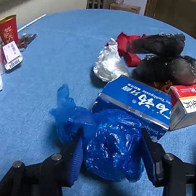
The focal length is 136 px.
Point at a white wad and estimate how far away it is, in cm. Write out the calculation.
Pixel: (109, 65)
Endpoints: (93, 68), (120, 56)
Size in the image = √((120 − 93)² + (68 − 56)²) = 30 px
Physical size ≈ 5.1 cm
Distance = focal length × physical size ÷ size in the image = 136 × 5.1 ÷ 30 = 23.1 cm
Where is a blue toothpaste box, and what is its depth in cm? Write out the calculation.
Pixel: (133, 104)
Endpoints: (102, 90), (170, 122)
Size in the image = √((170 − 102)² + (122 − 90)²) = 75 px
Physical size ≈ 9.3 cm
Distance = focal length × physical size ÷ size in the image = 136 × 9.3 ÷ 75 = 16.9 cm
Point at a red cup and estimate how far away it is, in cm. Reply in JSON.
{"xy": [7, 28], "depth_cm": 26.5}
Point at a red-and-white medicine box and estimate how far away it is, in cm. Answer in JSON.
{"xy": [192, 104], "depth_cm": 15.9}
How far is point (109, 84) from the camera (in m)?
0.177
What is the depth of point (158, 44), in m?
0.180
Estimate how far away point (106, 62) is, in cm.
21.8
